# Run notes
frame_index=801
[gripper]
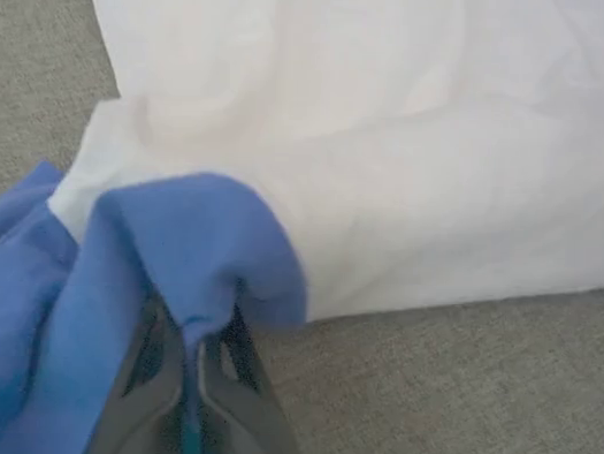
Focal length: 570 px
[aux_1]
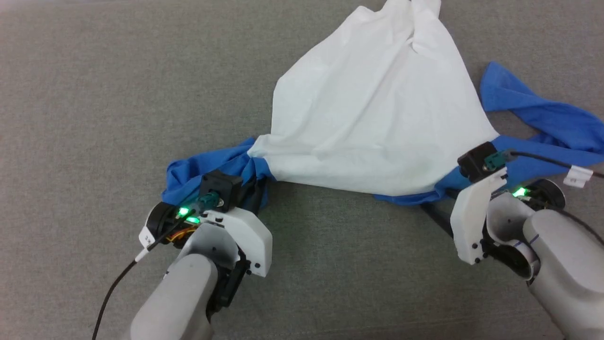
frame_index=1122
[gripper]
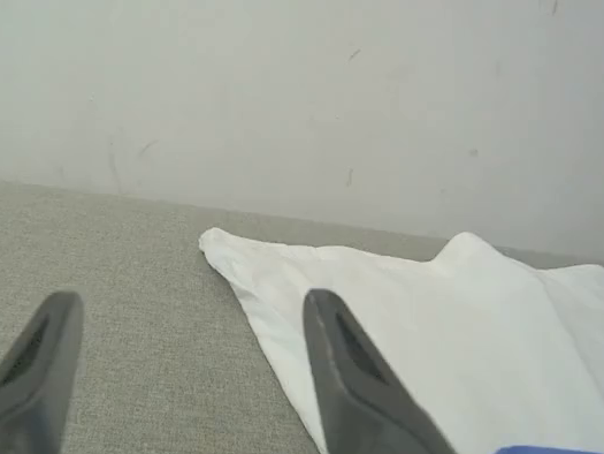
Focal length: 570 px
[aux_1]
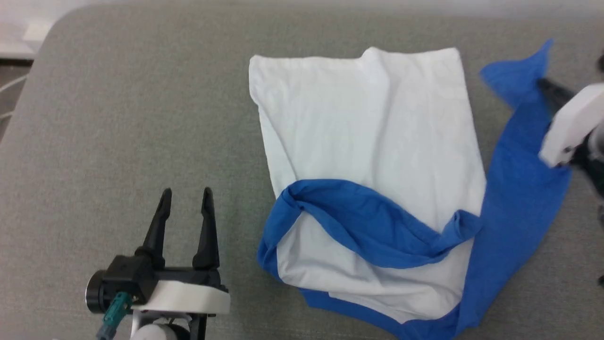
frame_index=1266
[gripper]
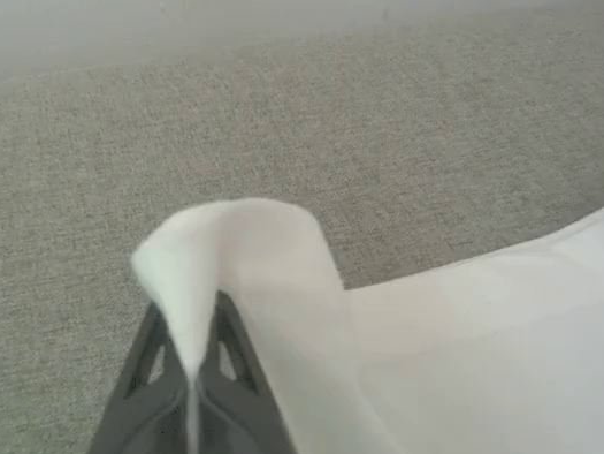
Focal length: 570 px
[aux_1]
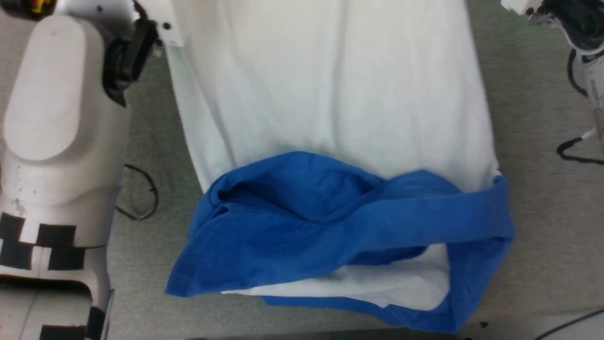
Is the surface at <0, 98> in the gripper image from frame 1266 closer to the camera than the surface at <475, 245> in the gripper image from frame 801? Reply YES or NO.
NO

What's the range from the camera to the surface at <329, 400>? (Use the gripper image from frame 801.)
about 0.14 metres

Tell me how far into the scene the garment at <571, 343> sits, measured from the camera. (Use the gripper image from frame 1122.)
about 0.34 metres

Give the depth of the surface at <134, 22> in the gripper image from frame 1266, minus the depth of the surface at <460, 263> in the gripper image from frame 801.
0.14 metres

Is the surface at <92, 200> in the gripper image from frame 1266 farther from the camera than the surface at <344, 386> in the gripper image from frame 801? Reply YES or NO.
YES

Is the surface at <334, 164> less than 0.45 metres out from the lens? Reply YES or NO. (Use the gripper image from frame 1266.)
YES

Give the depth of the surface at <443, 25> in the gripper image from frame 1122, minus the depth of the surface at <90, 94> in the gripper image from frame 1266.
0.34 metres

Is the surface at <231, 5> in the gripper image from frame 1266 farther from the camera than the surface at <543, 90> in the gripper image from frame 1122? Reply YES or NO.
NO

